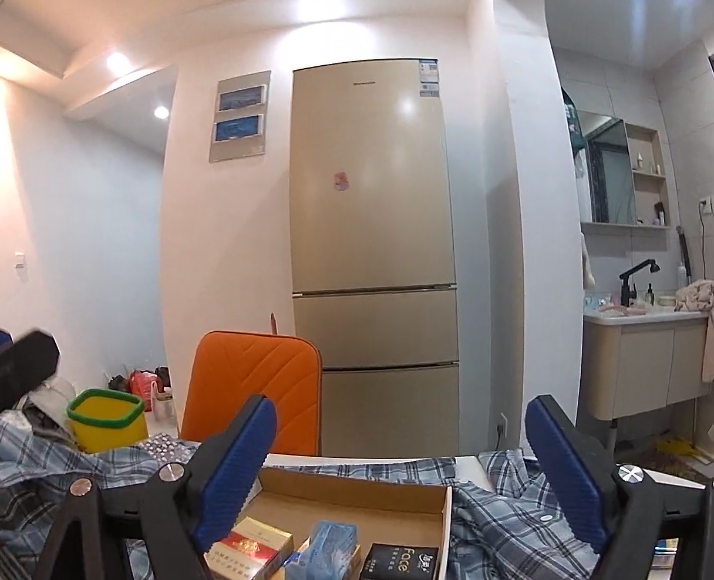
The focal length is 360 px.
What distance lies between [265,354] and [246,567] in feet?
1.386

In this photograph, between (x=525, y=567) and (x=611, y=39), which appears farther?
(x=611, y=39)

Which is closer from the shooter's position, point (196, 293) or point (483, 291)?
point (483, 291)

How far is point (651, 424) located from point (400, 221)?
182.7 cm

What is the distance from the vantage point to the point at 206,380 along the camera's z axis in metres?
0.686

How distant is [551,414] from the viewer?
0.088m

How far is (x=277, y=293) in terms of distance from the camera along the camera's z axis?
5.459 ft

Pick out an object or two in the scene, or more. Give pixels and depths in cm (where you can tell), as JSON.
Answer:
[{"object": "plaid shirt", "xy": [519, 549], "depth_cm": 22.4}, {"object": "cardboard tray", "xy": [441, 537]}]

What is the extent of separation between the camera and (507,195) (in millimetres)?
1255

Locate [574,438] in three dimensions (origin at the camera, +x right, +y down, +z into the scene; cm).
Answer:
(5.6, 3.9, 7.6)

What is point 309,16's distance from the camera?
156.6 cm

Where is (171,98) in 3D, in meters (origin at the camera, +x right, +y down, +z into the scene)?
(-1.419, -1.402, 2.144)

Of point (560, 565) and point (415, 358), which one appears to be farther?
point (415, 358)

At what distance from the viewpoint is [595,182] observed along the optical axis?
1461mm

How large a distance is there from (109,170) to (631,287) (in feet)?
12.831

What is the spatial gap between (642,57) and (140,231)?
163.00 inches

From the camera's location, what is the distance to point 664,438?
4.533ft

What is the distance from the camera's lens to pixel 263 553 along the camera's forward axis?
0.252 meters
